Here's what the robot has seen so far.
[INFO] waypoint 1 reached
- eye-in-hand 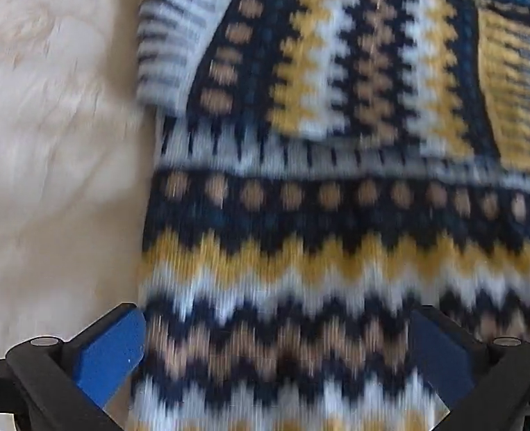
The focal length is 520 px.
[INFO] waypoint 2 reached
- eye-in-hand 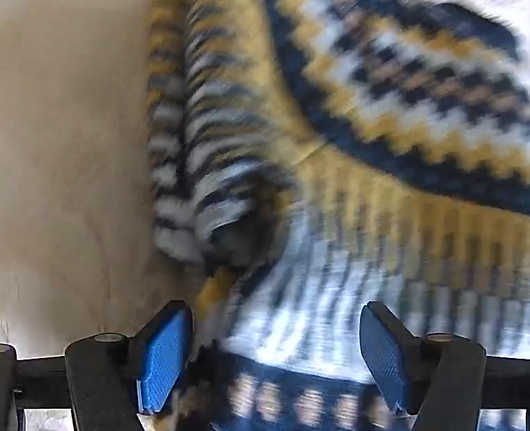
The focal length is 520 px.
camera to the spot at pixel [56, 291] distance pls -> 15.1 cm
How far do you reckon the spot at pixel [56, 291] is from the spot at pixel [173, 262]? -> 4.1 cm
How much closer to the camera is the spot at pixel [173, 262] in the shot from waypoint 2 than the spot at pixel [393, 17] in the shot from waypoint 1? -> 9.4 cm
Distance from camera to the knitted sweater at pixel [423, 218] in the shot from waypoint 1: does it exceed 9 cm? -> yes
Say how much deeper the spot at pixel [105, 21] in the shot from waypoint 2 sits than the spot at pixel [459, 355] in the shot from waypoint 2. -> 9.3 cm
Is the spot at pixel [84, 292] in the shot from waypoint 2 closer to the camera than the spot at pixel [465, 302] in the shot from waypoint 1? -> yes
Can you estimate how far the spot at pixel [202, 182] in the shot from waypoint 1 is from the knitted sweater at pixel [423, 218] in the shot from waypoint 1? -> 9.2 cm
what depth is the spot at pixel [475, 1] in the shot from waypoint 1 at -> 30.6 cm
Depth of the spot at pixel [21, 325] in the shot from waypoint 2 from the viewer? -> 14.4 cm
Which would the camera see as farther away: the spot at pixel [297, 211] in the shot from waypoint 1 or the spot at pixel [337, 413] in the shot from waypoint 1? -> the spot at pixel [297, 211] in the shot from waypoint 1
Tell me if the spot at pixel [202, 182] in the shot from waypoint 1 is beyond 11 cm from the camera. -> yes
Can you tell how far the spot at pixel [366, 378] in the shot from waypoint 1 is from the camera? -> 17.6 cm
